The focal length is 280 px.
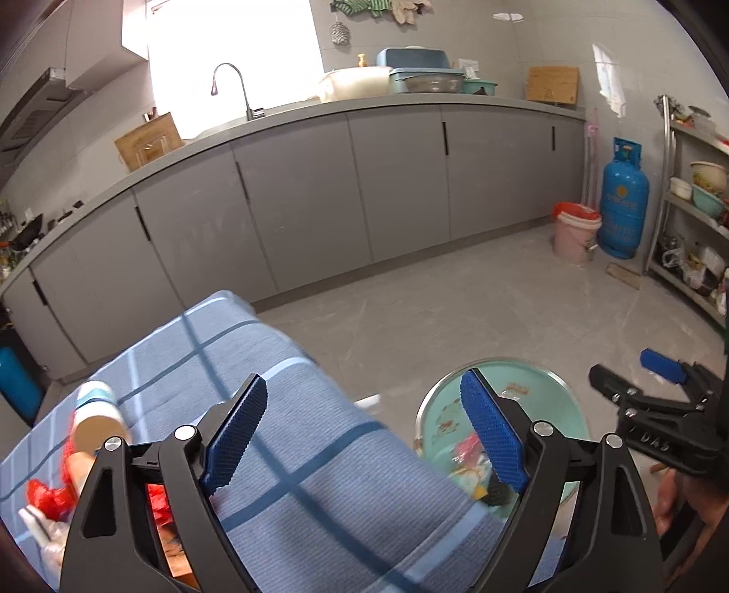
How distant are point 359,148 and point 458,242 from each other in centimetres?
67.7

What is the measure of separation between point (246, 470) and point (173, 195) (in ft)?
3.282

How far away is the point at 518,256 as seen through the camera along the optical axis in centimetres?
123.7

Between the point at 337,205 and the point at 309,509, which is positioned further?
the point at 337,205

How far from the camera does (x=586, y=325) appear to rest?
2.648 feet

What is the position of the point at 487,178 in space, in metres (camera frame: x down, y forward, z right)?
(-0.580, 1.162, 0.603)

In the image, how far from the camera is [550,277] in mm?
1071

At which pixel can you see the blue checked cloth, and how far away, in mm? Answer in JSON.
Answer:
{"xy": [292, 438], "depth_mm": 193}

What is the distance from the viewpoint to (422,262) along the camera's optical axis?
4.315ft

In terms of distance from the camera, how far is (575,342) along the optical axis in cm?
76.8

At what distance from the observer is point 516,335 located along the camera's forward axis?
861 mm

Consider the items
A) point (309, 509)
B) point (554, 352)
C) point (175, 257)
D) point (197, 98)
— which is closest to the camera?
point (309, 509)

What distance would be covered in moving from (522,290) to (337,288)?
80.4 centimetres

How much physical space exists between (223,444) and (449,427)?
411 millimetres

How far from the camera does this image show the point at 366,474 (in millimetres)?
161

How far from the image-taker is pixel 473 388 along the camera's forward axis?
10.0 cm

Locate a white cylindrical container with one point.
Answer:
(96, 413)

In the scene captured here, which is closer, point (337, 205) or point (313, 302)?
point (337, 205)

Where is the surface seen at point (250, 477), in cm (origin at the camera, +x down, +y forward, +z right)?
(13.2, 16.7, -8.2)
